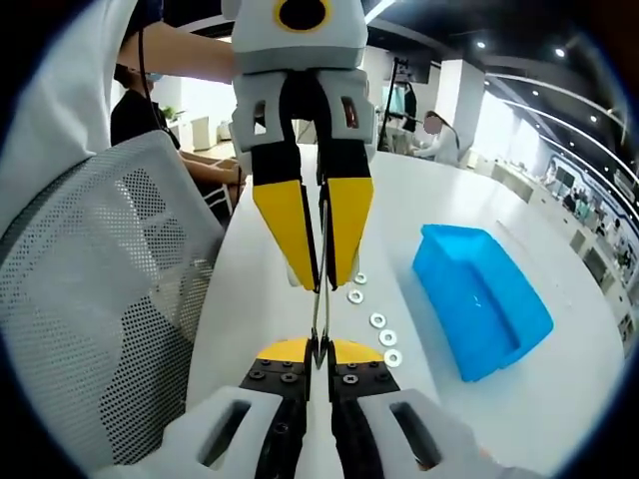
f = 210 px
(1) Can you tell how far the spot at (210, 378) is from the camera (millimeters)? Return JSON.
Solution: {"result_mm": 115}
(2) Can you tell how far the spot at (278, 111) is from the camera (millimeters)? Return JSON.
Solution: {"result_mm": 89}
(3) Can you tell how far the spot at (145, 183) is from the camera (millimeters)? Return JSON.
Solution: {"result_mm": 151}
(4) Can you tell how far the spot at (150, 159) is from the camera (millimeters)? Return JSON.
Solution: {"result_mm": 152}
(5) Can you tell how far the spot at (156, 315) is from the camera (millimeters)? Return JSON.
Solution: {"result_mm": 136}
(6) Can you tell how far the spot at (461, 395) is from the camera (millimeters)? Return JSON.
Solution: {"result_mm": 111}
